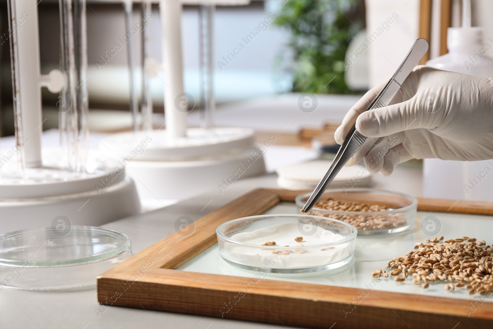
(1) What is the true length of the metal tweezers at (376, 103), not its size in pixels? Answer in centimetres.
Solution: 15.1
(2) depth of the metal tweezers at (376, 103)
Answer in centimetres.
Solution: 55.5
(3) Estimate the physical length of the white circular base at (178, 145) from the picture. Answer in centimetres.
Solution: 16.3
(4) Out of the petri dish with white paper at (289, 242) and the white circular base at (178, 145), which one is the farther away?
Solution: white circular base
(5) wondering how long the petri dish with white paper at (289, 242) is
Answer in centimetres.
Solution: 9.1
